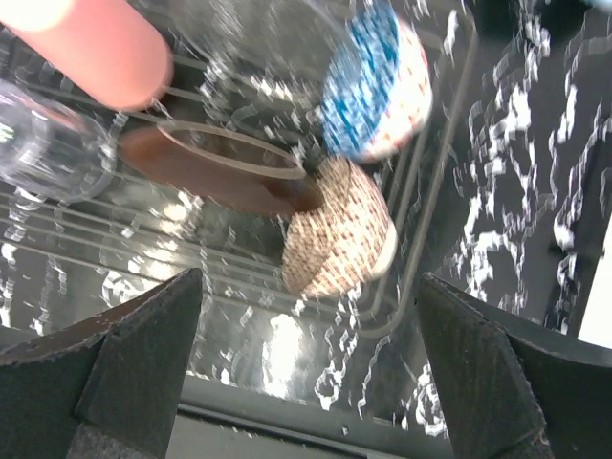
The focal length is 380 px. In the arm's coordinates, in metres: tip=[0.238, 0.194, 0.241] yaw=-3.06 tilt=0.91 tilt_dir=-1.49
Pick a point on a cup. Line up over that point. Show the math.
Cup: pixel (340, 244)
Where the gripper would land: (307, 267)
Gap right in the picture ~ 0.022 m
Gap up in the picture ~ 0.016 m
Picture right, in the arm's axes = (cos(yaw), sin(yaw)) = (cos(-3.06), sin(-3.06)) = (-0.997, -0.082)
Picture up, in the arm's axes = (-sin(yaw), cos(yaw)) = (0.082, -0.997)
Move = gap right * picture right + gap up * picture up = 0.022 * (-0.997, -0.082) + 0.016 * (0.082, -0.997) = (-0.021, -0.018) m
New position = tip + move = (0.238, 0.194) + (-0.021, -0.018) = (0.217, 0.176) m
Distance to move = sqrt((-0.021)**2 + (-0.018)**2) = 0.028 m
Lined up to begin with (within 0.02 m)? 0.028 >= 0.02, so no
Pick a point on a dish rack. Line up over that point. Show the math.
Dish rack: pixel (143, 229)
Where the gripper would land: (307, 267)
Gap right in the picture ~ -0.165 m
Gap up in the picture ~ 0.034 m
Picture right, in the arm's axes = (cos(yaw), sin(yaw)) = (cos(-3.06), sin(-3.06)) = (-0.997, -0.082)
Picture up, in the arm's axes = (-sin(yaw), cos(yaw)) = (0.082, -0.997)
Move = gap right * picture right + gap up * picture up = -0.165 * (-0.997, -0.082) + 0.034 * (0.082, -0.997) = (0.167, -0.020) m
New position = tip + move = (0.238, 0.194) + (0.167, -0.020) = (0.405, 0.174) m
Distance to move = sqrt(0.167**2 + (-0.020)**2) = 0.168 m
Lined up to begin with (within 0.02 m)? 0.168 >= 0.02, so no
